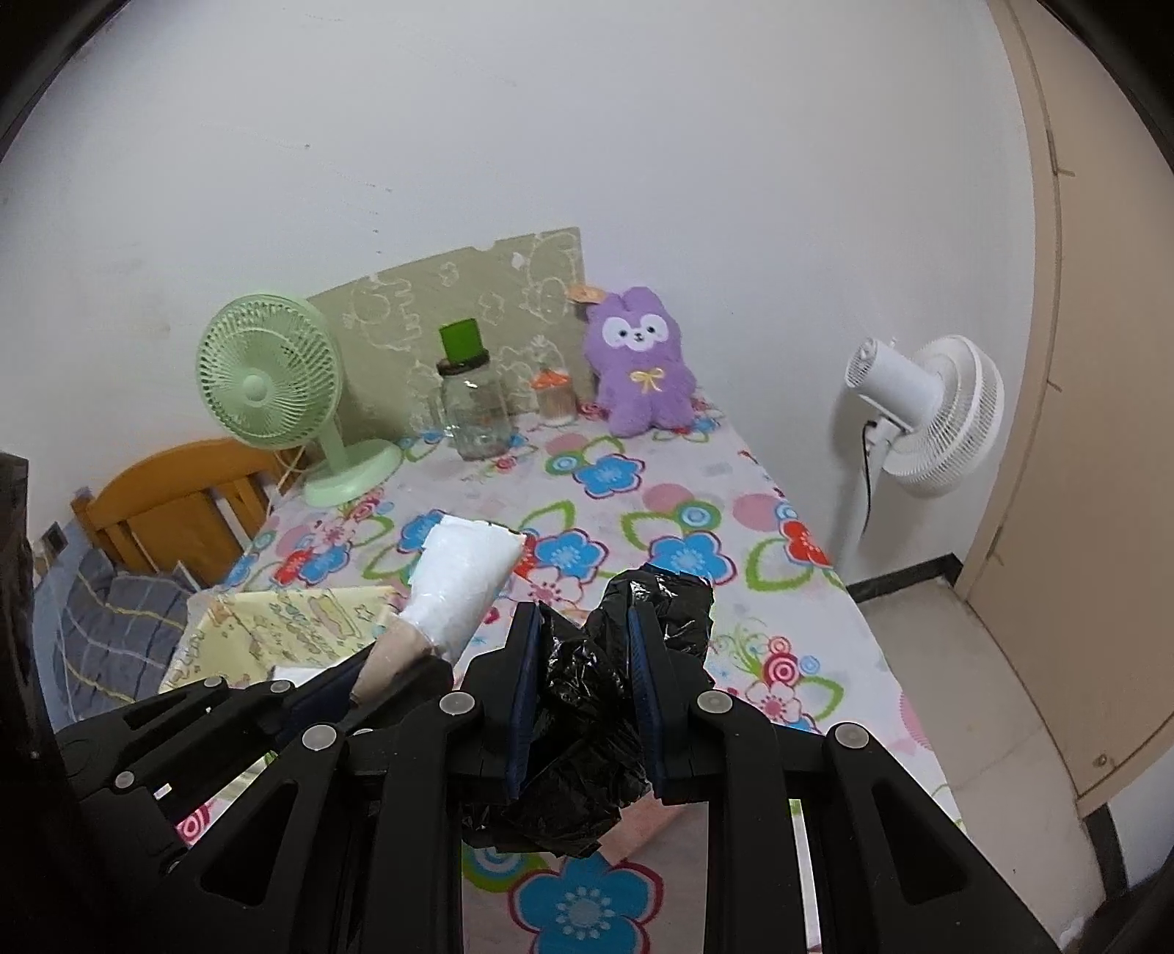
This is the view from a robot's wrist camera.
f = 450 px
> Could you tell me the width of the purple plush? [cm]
12.0
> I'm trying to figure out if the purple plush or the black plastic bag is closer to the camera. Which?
black plastic bag
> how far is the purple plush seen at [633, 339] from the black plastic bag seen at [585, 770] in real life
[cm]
55.8
